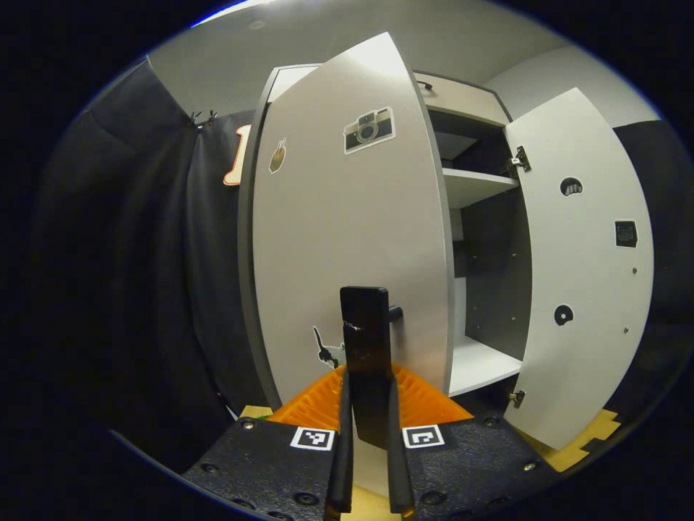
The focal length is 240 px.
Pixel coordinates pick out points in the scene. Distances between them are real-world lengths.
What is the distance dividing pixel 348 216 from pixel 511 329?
0.489m

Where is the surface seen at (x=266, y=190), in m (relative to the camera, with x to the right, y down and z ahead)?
(-0.101, -0.098, 0.264)

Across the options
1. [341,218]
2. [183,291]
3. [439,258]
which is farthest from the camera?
[183,291]

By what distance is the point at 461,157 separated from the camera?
535 mm

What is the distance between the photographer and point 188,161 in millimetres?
646

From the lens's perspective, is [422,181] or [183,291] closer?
[422,181]

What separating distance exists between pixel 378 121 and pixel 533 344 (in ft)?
1.615

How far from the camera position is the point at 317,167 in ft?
0.661

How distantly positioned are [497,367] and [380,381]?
1.489 ft

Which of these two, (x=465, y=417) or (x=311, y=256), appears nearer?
(x=465, y=417)

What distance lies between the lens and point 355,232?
170 millimetres

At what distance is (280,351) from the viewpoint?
252mm

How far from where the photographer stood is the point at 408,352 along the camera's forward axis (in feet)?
0.449

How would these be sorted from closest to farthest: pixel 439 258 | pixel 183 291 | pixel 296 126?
pixel 439 258, pixel 296 126, pixel 183 291

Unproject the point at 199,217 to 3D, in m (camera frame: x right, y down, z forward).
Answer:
(-0.520, -0.171, 0.678)

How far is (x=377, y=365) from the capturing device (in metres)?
0.107

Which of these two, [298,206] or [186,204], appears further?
[186,204]

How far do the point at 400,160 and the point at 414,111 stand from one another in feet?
0.161

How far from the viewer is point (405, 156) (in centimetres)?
13.9

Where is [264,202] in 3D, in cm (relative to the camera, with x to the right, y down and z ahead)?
(-10.3, -8.0, 26.6)

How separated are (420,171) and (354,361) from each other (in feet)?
0.444

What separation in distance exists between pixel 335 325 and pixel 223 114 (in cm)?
104.4

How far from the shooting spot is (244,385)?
0.697 metres
